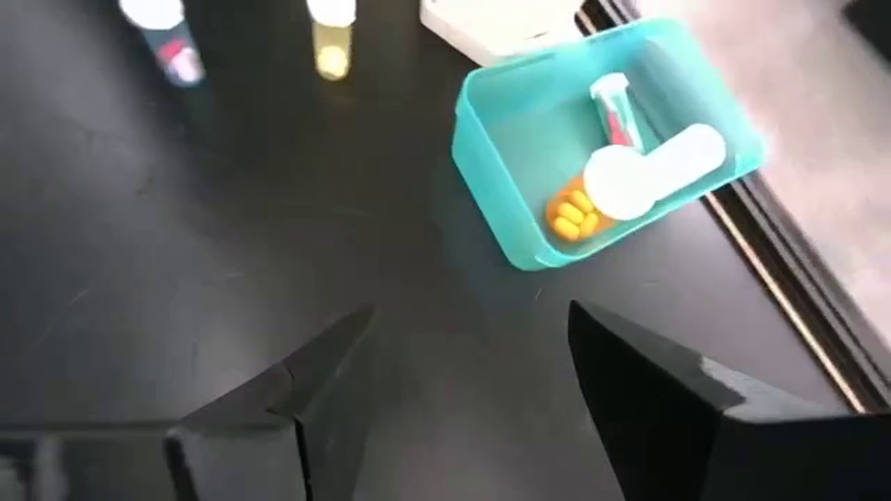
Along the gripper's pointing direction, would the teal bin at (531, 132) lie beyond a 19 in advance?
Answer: nope
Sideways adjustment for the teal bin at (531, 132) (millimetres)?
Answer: The lateral shift required before the jaws line up with the teal bin at (531, 132) is 54 mm right.
